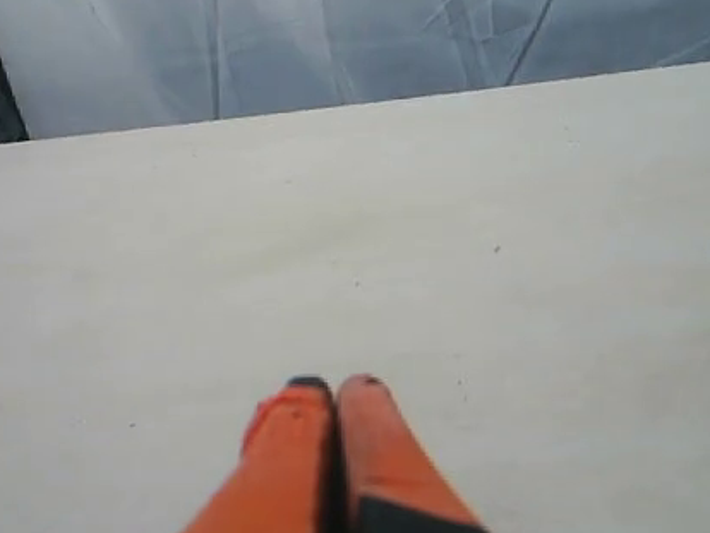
Input: Please tell me the depth of the point at (424, 14) as seen from the camera.
Options: 0.496 m | 1.225 m | 0.780 m
Output: 0.780 m
Input: Between the point at (445, 244) and the point at (124, 383), which is further from where the shot was taken?
Options: the point at (124, 383) | the point at (445, 244)
Output: the point at (445, 244)
Input: Report the point-to-point distance between the point at (424, 14) and the point at (445, 244).
Options: 0.359 m | 0.530 m
Output: 0.359 m
Input: Would you say the point at (151, 419) is behind the point at (316, 516), depth-wise, from the camera's view?
Options: Yes | No
Output: Yes
Input: For this image, determine the depth of the point at (275, 160).
Options: 0.617 m | 0.304 m | 0.150 m
Output: 0.617 m
Input: Measure how far the point at (151, 419) and the point at (139, 525) are from each other.
Options: 0.117 m | 0.062 m
Output: 0.062 m
Input: what is distance between the point at (275, 160) and the point at (124, 383)
Options: 0.487 m | 0.241 m | 0.119 m
Output: 0.241 m
Input: Report the depth value at the point at (139, 525).
Options: 0.352 m | 0.076 m | 0.211 m | 0.126 m
Output: 0.352 m
